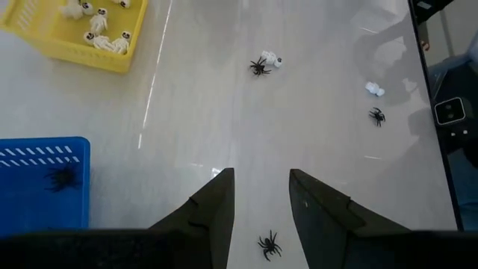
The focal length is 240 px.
Right now, the black spider @ (64, 177) is 23.5 centimetres from the gripper tips.
